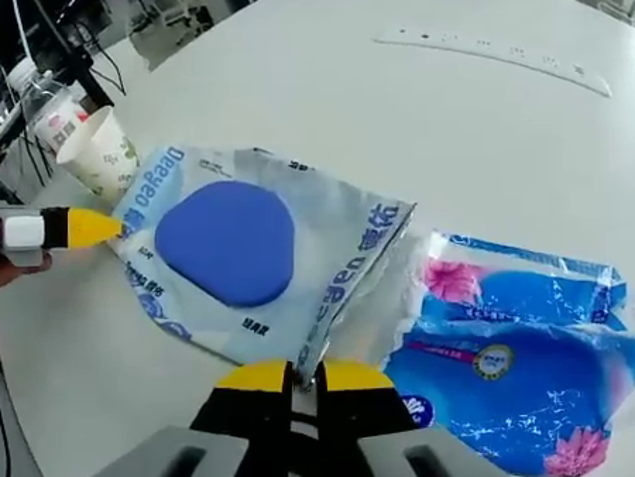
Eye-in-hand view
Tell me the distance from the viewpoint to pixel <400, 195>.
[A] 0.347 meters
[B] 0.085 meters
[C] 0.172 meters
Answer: C
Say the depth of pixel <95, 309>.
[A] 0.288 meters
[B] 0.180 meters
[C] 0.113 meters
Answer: B
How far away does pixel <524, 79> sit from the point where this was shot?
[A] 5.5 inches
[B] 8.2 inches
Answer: B
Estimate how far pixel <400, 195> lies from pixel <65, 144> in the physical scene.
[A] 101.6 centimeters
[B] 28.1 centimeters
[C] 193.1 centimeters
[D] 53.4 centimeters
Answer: B
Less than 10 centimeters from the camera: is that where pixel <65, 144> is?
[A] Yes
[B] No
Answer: B
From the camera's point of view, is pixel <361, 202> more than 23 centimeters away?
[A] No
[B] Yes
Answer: A
